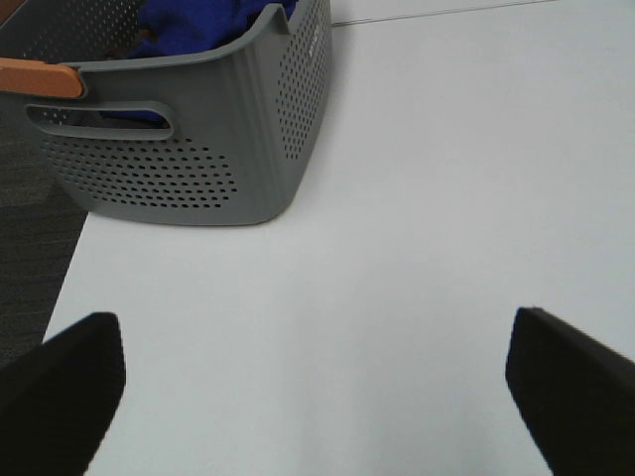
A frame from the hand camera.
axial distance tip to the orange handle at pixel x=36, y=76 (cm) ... 25
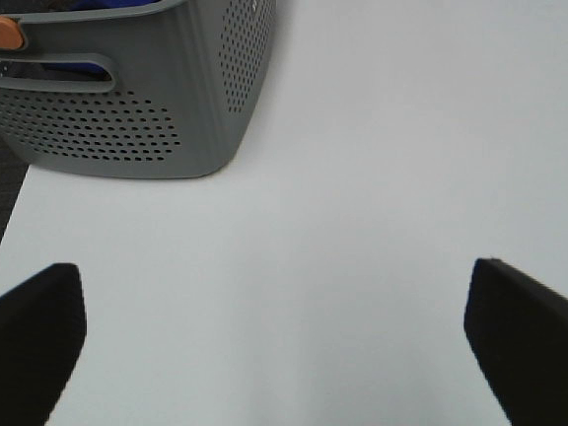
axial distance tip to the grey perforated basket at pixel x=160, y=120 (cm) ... 29
